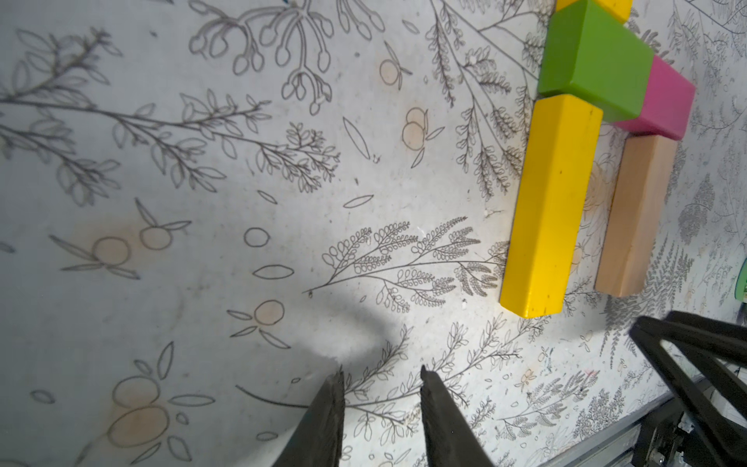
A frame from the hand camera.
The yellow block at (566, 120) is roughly 2.9 cm across.
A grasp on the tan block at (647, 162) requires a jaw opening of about 3.0 cm.
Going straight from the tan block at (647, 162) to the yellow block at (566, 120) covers 8.5 cm.
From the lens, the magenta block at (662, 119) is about 14.2 cm away.
